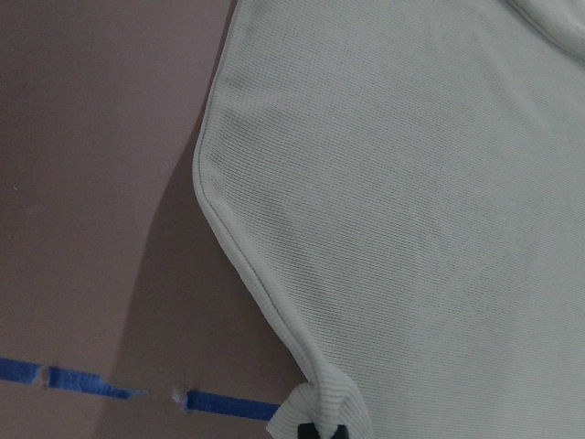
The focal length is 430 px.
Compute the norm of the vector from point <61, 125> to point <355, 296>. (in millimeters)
193
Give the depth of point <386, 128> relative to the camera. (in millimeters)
283
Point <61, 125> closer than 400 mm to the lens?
yep
